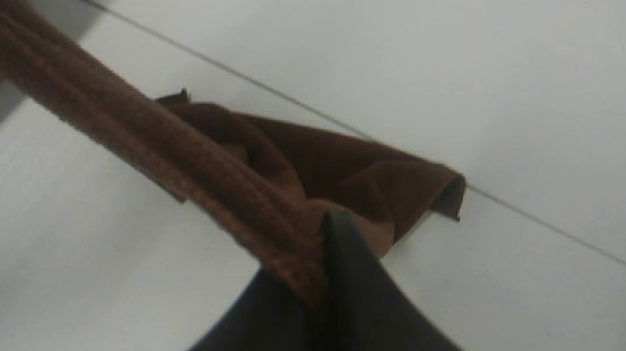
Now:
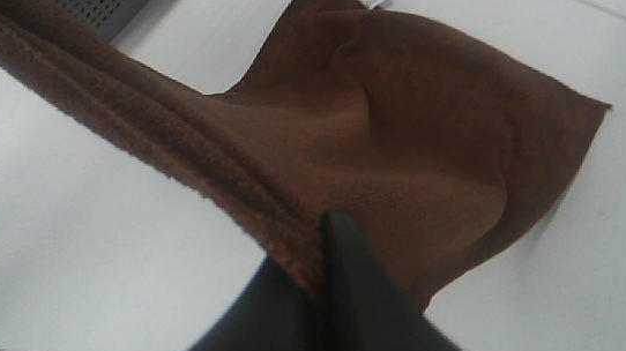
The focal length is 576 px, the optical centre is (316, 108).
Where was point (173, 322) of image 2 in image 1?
out of view
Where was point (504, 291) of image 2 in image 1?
out of view
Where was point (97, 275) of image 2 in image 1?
out of view
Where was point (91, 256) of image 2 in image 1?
out of view
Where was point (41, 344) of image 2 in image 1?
out of view
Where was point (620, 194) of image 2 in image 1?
out of view
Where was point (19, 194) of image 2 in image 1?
out of view
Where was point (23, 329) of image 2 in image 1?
out of view
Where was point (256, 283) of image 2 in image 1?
on the gripper
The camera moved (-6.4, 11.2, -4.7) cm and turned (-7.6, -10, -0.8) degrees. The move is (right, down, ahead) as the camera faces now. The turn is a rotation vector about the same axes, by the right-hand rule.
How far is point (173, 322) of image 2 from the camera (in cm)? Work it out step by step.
In image 1: out of view, so can't triangulate
Estimated depth: about 51.0 cm
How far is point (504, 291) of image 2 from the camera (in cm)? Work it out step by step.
In image 1: out of view, so can't triangulate
Estimated depth: about 47.4 cm
